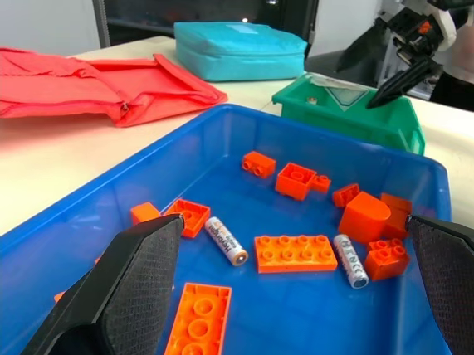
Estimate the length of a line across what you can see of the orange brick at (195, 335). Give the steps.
Actual size ≈ 3.0 cm
Opposite edges: (171, 332), (223, 340)
Size in the image = sqrt((223 - 171)^2 + (340 - 332)^2) = 53 px
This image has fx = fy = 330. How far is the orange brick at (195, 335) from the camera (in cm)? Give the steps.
Depth = focal length * actual size / size in the image = 330 * 3.0 / 53 = 18.7 cm
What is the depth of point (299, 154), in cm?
34.2
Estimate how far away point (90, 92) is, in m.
0.395
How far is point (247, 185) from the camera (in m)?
0.329
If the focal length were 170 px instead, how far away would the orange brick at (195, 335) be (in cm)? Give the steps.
Depth = focal length * actual size / size in the image = 170 * 3.0 / 53 = 9.6 cm
